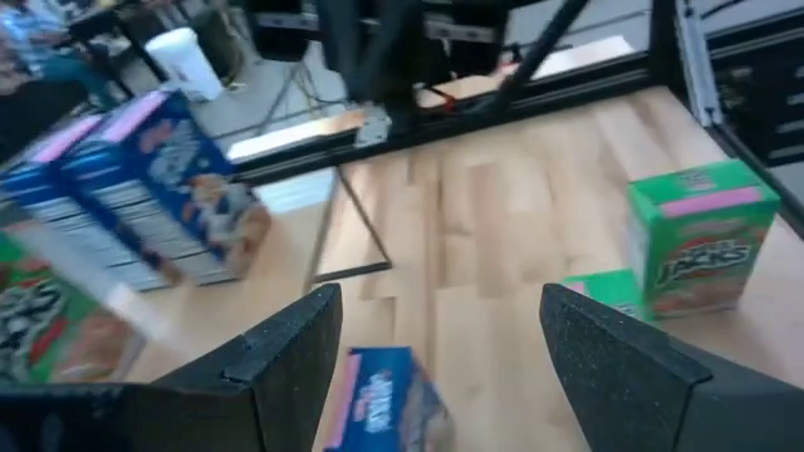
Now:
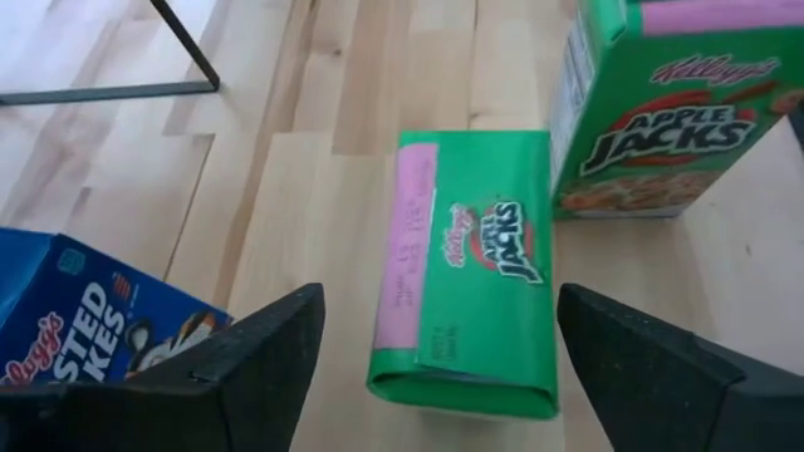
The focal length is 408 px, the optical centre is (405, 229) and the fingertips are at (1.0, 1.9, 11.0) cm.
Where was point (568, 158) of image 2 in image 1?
[646, 280]
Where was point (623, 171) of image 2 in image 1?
[682, 282]
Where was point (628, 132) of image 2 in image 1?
[677, 260]
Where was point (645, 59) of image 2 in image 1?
[672, 227]
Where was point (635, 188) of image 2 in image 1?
[694, 292]
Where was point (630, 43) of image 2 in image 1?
[661, 221]
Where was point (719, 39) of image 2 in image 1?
[706, 213]
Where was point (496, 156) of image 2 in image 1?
[603, 288]
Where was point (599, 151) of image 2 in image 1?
[664, 273]
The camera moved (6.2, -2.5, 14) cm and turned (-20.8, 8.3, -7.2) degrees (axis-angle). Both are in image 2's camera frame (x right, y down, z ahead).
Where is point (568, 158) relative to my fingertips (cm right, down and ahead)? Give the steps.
Same point in image 1: (646, 280)
Lens distortion: small
Without the rotation = (646, 280) rotated by (20.8, -8.3, 7.2) degrees = (575, 156)
Disparity in x = 575 - 568 = 7 px, too small to triangulate
Depth ≈ 17.5 cm
Right of the camera = (x - centre x) * depth / focal length = (568 - 405) * 17.5 / 408 = 7.0 cm
Down from the camera = (y - centre y) * depth / focal length = (158 - 229) * 17.5 / 408 = -3.0 cm
From the fingertips = (right, down, depth) - fingertips = (7.0, -3.0, 17.5) - (1.0, 1.9, 11.0) = (6.0, -4.9, 6.5) cm
If I closed now, would that point be between the fingertips? no
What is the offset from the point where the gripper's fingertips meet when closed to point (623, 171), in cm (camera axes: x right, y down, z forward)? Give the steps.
Same point in image 1: (682, 282)
Lens distortion: small, but the parallax is too slight for a reliable depth
Depth ≈ 18.0 cm
Right of the camera = (x - centre x) * depth / focal length = (623 - 405) * 18.0 / 408 = 9.6 cm
Down from the camera = (y - centre y) * depth / focal length = (171 - 229) * 18.0 / 408 = -2.6 cm
From the fingertips = (right, down, depth) - fingertips = (9.6, -2.6, 18.0) - (1.0, 1.9, 11.0) = (8.6, -4.5, 7.0) cm
If I closed now, would that point be between the fingertips? no
